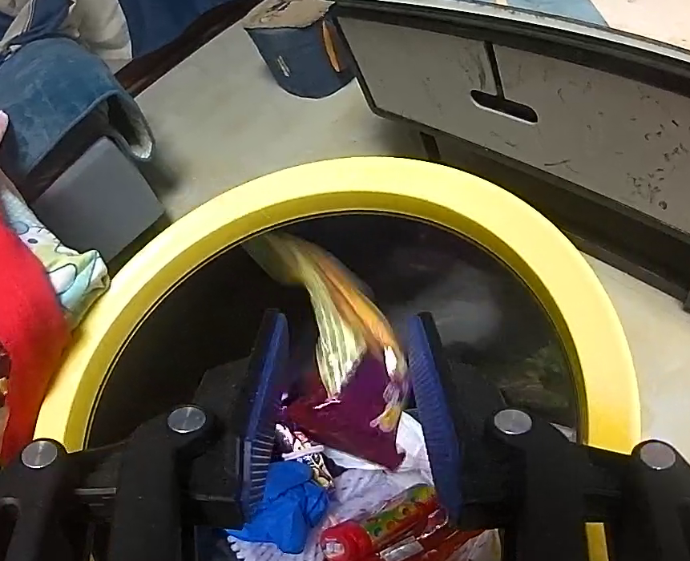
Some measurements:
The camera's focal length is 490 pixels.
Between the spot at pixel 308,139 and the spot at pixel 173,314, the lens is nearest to the spot at pixel 173,314.
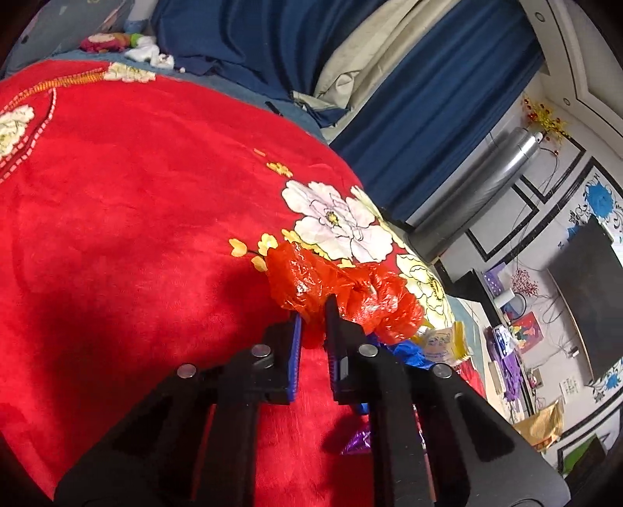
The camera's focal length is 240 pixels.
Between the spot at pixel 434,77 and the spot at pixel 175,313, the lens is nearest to the spot at pixel 175,313.
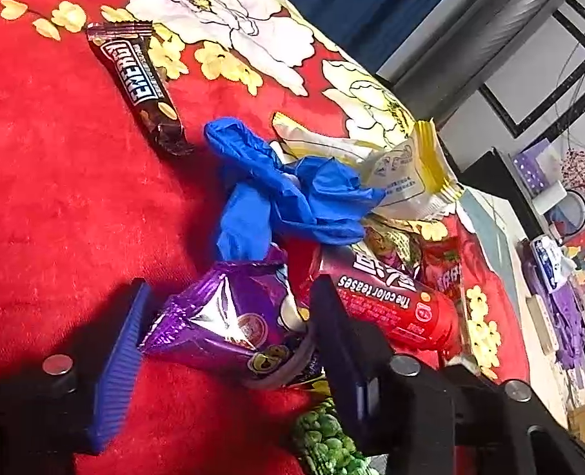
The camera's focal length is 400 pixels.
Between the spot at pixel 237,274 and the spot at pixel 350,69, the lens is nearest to the spot at pixel 237,274.
